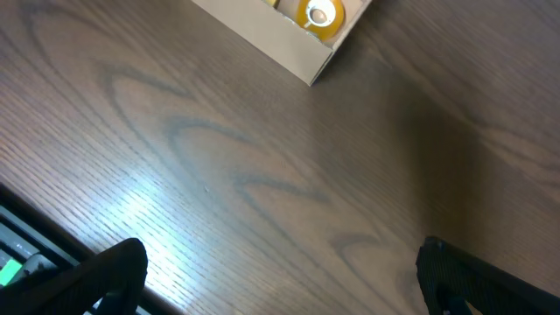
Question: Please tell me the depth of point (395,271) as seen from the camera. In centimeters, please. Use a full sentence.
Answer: The estimated depth of point (395,271) from the camera is 33.6 centimeters.

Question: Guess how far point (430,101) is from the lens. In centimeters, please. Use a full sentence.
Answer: The camera is separated from point (430,101) by 35.4 centimeters.

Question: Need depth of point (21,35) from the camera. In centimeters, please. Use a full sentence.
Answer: Relative to the camera, point (21,35) sits at a depth of 31.0 centimeters.

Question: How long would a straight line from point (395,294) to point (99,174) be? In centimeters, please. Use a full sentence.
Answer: Taking depth into account, point (395,294) and point (99,174) are 36.6 centimeters apart.

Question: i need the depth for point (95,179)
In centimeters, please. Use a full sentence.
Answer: The depth at point (95,179) is 30.9 centimeters.

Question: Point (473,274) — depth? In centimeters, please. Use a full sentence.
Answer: From where the picture was taken, point (473,274) is about 6.8 centimeters away.

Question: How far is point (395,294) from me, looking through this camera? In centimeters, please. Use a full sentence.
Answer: Relative to the camera, point (395,294) sits at a depth of 33.5 centimeters.

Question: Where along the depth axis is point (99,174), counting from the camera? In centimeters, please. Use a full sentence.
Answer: The image puts point (99,174) at a depth of 31.0 centimeters.

